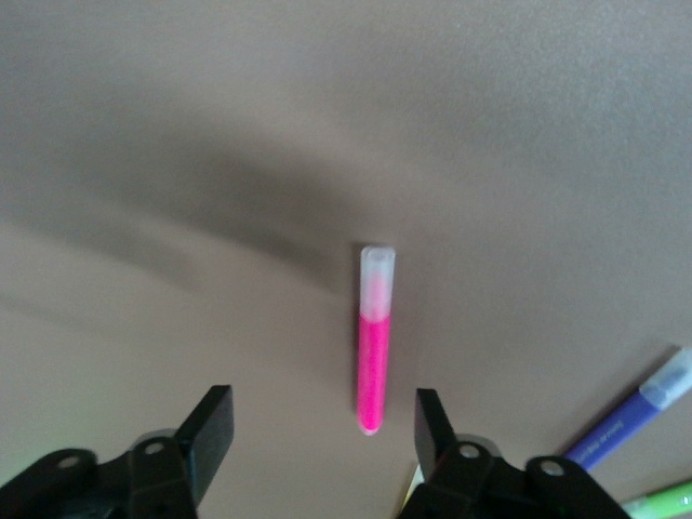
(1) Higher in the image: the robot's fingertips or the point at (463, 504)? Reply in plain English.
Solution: In the image, the robot's fingertips appear higher than the point at (463, 504).
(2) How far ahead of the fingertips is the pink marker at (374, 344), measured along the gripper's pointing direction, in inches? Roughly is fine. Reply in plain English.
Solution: The pink marker at (374, 344): 2 inches.
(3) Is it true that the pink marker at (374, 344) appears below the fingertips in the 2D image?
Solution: No.
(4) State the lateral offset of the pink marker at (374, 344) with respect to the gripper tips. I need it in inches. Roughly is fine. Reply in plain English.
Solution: Best guess: 1 inch to the right.
